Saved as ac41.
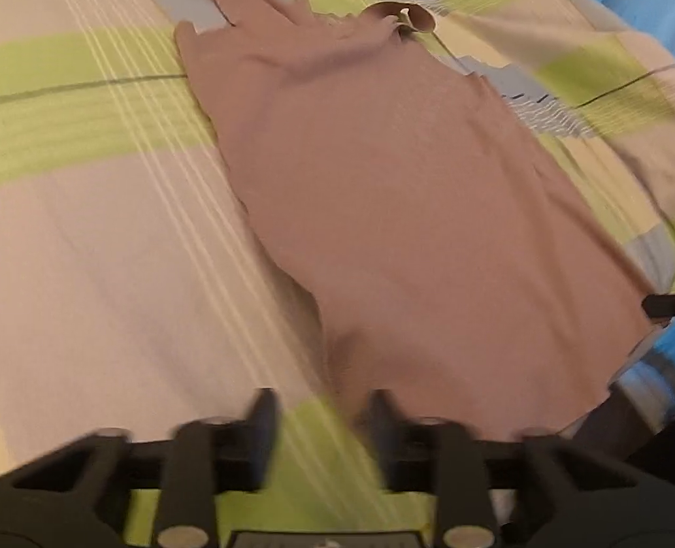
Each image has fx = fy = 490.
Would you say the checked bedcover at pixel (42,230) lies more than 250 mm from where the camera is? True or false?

false

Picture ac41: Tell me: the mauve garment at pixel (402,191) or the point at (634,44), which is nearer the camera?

the mauve garment at pixel (402,191)

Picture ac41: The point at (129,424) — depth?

about 142 mm

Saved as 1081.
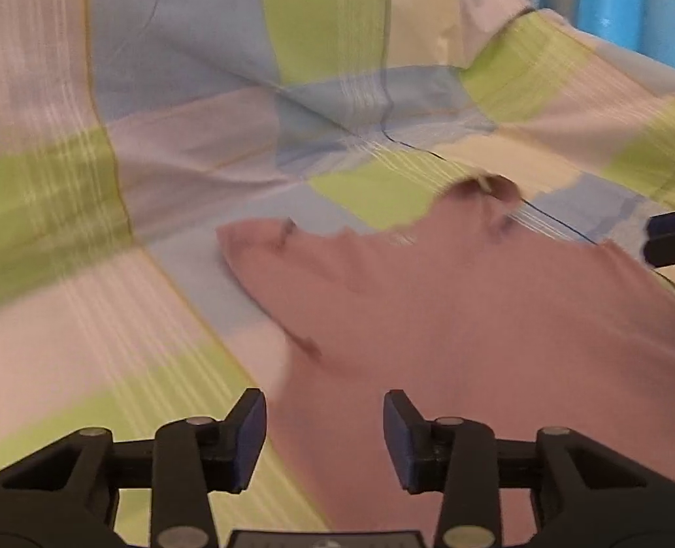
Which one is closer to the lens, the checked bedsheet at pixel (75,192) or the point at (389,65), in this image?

the checked bedsheet at pixel (75,192)

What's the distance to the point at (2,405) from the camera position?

about 242 mm

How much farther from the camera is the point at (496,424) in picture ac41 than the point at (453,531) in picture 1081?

124 mm

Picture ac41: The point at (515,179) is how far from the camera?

about 312 mm

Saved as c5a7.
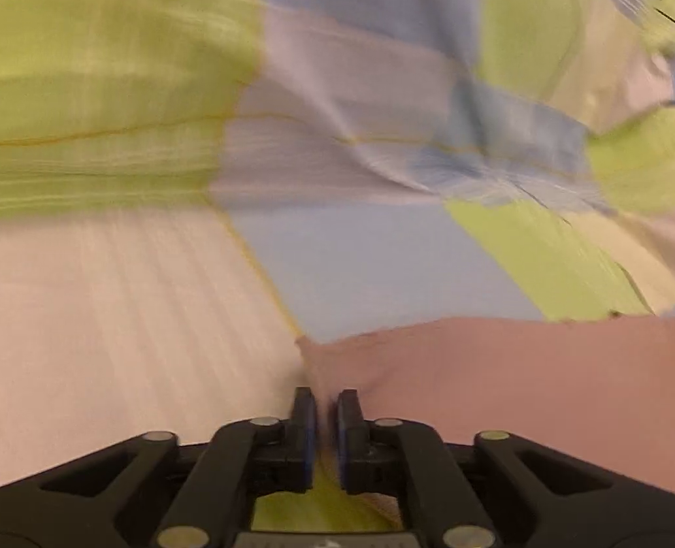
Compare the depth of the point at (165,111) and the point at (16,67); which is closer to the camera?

the point at (16,67)

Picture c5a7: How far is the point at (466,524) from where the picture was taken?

about 61 mm

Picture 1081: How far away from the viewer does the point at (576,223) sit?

about 446 mm

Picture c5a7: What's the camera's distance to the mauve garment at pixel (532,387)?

about 207 mm

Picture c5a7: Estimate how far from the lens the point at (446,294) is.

about 258 mm

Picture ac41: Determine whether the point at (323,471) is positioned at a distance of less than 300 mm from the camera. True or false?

true

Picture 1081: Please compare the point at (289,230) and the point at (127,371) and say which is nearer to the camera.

the point at (127,371)

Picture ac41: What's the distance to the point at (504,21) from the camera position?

about 623 mm

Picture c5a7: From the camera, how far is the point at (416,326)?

about 212 mm

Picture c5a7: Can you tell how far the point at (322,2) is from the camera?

about 203 mm

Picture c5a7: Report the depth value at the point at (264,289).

about 208 mm

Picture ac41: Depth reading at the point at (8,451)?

about 119 mm

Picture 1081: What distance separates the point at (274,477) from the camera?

about 226 mm

